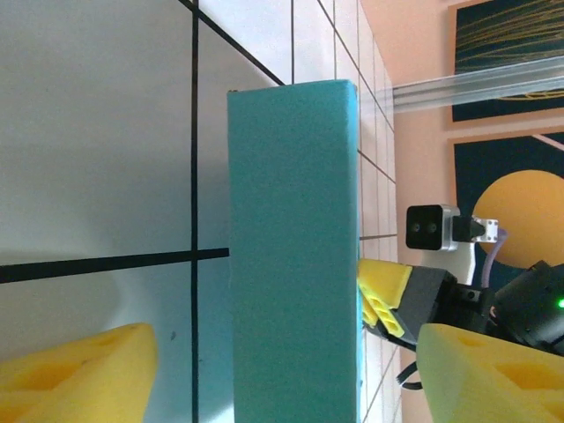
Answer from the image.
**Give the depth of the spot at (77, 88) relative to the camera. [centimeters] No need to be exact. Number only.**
10

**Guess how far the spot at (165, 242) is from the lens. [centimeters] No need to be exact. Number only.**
12

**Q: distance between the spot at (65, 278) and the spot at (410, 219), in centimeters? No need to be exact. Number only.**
29

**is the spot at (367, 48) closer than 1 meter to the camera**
Yes.

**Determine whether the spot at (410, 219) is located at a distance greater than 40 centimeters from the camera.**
No.

